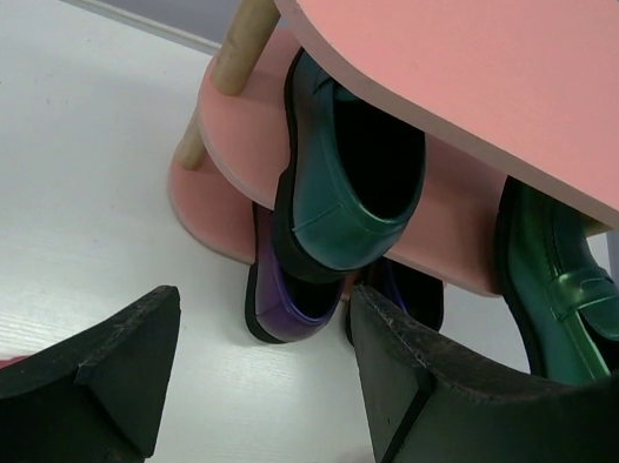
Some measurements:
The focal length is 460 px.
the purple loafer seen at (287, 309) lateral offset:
1 centimeter to the right
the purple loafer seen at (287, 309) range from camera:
43 centimeters
